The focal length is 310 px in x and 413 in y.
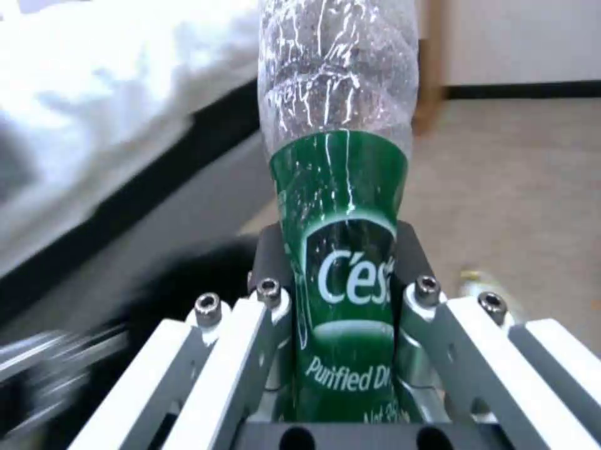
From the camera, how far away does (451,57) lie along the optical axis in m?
1.32

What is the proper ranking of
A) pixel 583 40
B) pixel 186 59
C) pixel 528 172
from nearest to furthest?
pixel 186 59 < pixel 528 172 < pixel 583 40

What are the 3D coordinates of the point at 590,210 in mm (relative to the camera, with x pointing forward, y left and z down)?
(756, -722, -31)

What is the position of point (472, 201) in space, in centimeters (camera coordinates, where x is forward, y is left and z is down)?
(87.7, -49.5, -5.5)

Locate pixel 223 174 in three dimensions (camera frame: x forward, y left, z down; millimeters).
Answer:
(960, 245, -125)

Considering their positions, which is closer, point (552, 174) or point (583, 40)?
point (552, 174)

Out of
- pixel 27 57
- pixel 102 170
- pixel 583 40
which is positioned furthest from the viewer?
pixel 583 40

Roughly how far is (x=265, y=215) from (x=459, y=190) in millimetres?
622

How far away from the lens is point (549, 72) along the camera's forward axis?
116.9cm

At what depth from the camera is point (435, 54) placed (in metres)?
1.27

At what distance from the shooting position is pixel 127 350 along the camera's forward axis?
267 mm

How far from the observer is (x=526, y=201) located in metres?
0.83

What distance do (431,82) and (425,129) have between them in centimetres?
15.9

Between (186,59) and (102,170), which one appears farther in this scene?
(186,59)

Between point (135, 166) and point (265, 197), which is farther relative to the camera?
point (265, 197)

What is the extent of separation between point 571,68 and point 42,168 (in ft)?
5.35

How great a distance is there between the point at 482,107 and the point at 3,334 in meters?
1.61

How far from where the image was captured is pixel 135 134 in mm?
691

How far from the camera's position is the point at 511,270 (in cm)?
68.5

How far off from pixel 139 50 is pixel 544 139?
122.8cm

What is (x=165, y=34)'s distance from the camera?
0.73 meters

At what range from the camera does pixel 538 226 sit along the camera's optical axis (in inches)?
29.83

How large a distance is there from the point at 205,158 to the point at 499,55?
120.0cm
